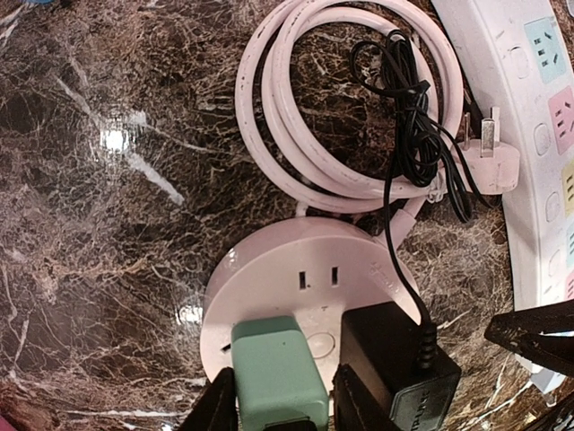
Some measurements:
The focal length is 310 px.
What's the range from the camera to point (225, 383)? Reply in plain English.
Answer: Close to 7.9 centimetres.
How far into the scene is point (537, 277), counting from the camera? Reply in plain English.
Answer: It's about 14.1 centimetres away.
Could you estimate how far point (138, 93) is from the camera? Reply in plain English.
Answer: The camera is 11.5 centimetres from point (138, 93).
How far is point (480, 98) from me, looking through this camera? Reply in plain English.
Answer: Close to 13.0 centimetres.
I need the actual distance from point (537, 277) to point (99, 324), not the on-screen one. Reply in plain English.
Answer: Straight line: 25.5 centimetres.
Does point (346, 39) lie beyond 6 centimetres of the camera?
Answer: yes
